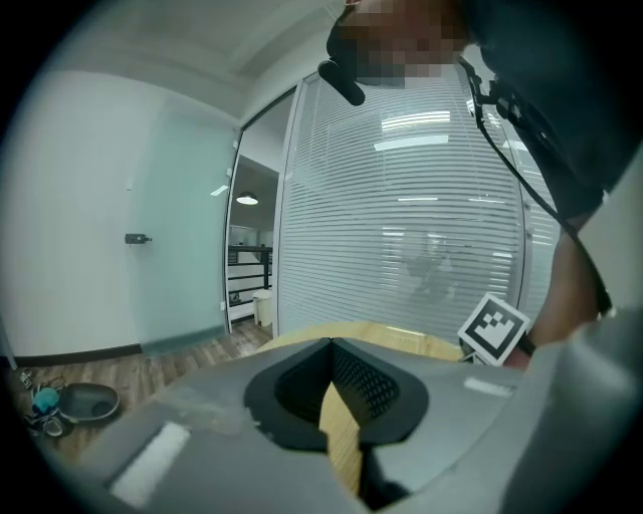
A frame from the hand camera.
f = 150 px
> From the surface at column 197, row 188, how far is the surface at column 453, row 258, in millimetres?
1870 mm
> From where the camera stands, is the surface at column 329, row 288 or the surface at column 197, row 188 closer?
The surface at column 329, row 288
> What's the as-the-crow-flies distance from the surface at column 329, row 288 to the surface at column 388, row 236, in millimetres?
367 mm
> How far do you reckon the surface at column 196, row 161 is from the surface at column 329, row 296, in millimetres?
1661 mm
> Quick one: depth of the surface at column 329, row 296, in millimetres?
733 mm
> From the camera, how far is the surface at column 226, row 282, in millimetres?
1456 mm
